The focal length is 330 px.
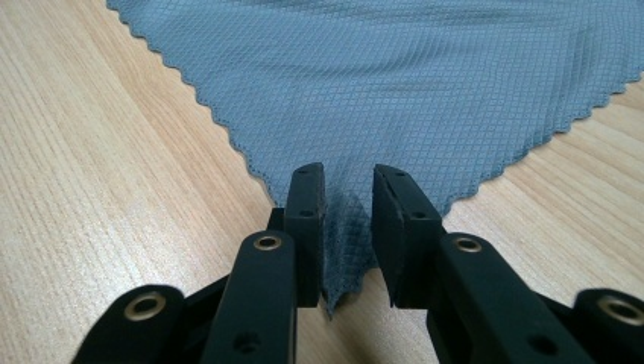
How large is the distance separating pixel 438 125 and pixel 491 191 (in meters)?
0.034

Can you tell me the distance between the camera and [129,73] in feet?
0.474

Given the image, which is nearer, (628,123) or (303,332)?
(303,332)

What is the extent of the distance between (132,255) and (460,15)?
183 mm

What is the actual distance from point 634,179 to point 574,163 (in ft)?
0.069

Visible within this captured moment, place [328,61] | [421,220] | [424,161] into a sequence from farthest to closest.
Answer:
1. [328,61]
2. [424,161]
3. [421,220]

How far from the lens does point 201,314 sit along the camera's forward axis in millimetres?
64

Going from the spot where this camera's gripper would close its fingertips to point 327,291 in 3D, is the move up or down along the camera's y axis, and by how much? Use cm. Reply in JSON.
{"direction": "down", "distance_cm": 2.6}

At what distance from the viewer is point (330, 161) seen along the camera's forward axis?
0.114 meters

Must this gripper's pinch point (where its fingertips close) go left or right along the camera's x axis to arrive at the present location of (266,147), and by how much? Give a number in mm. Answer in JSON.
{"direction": "left", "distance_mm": 30}

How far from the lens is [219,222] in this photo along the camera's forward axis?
0.370 ft

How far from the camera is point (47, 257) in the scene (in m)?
0.105

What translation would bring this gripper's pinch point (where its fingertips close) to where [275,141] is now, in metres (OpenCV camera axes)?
(-0.026, -0.024, 0.016)

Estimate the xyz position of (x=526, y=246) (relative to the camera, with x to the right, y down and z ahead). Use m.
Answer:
(0.069, 0.021, 0.110)

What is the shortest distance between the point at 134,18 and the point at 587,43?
0.730ft

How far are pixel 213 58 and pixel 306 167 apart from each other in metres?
0.086

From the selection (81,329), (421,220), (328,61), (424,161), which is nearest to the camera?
(421,220)

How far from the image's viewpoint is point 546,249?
11.0cm

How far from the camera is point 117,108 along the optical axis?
135 mm

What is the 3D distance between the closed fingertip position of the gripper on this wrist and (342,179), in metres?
0.010

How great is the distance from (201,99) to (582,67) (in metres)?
0.173

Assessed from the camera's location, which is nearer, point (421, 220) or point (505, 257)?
point (421, 220)

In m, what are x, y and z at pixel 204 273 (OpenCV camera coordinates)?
(-0.037, 0.029, 0.104)

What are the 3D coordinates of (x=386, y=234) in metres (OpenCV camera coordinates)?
(0.017, 0.013, 0.084)

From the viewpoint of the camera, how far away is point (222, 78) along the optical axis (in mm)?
143

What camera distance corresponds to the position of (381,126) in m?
0.133

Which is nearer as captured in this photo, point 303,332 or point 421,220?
point 421,220
